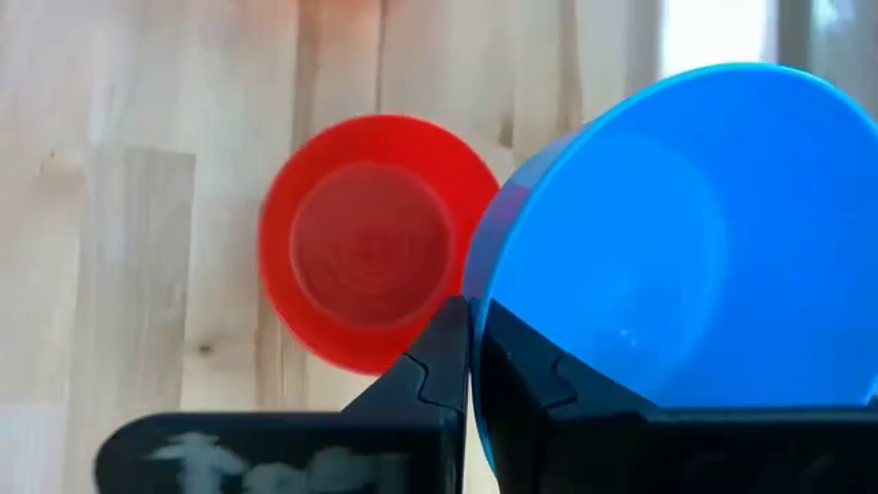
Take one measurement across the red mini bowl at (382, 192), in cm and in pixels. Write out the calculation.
True size ≈ 11.4 cm
Edges: (286, 320), (455, 137)
Size in pixels = √((455 - 286)² + (320 - 137)²) = 249 px
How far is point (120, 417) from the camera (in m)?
0.20
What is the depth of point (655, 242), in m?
0.15
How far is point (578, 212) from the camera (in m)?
0.13
